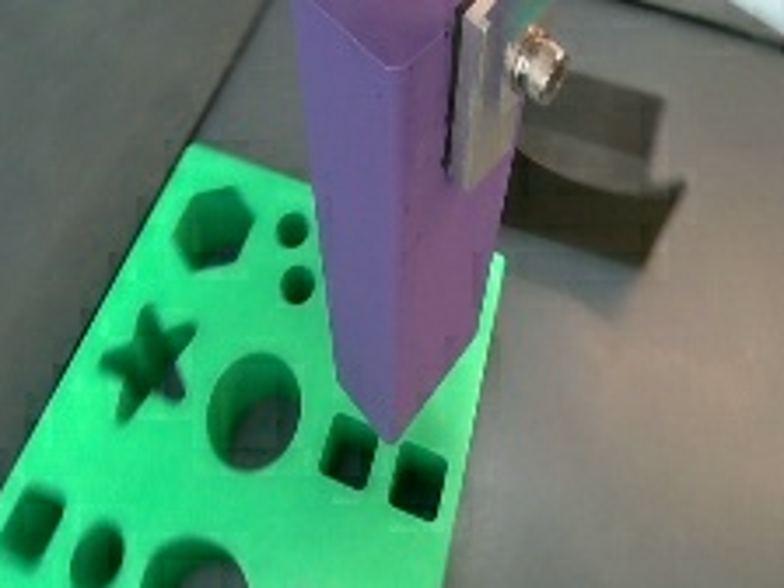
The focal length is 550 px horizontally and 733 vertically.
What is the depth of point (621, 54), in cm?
50.6
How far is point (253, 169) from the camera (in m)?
0.38
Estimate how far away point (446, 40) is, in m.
0.13
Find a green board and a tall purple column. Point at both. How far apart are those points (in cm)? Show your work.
Green board: at (204, 421), depth ≈ 30.2 cm
Tall purple column: at (404, 250), depth ≈ 15.9 cm
Difference across the image ≈ 13.4 cm
Depth difference = 30.2 − 15.9 = 14.3 cm
Straight-line distance = √(difference across the image² + depth difference²) = √(13.4² + 14.3²) = 19.6 cm
